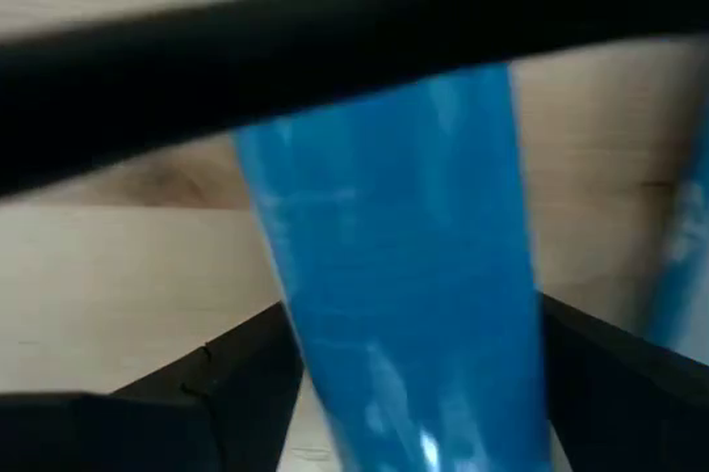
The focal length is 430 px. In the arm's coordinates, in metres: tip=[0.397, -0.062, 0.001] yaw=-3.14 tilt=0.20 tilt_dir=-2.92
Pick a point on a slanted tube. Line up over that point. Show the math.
Slanted tube: pixel (403, 289)
Where the gripper would land: (417, 314)
Gap right in the image ≈ -0.012 m
Gap up in the image ≈ 0.022 m
Image right, in the arm's axes = (cos(yaw), sin(yaw)) = (cos(-3.14), sin(-3.14)) = (-1.000, -0.002)
Image up, in the arm's axes = (-sin(yaw), cos(yaw)) = (0.002, -1.000)
Move = gap right * image right + gap up * image up = -0.012 * (-1.000, -0.002) + 0.022 * (0.002, -1.000) = (0.012, -0.022) m
Goal = tip + move = (0.397, -0.062) + (0.012, -0.022) = (0.409, -0.084) m
Length of the move = sqrt(0.012^2 + (-0.022)^2) = 0.025 m
Lined up already (within 0.02 m)? 0.025 >= 0.02, so no
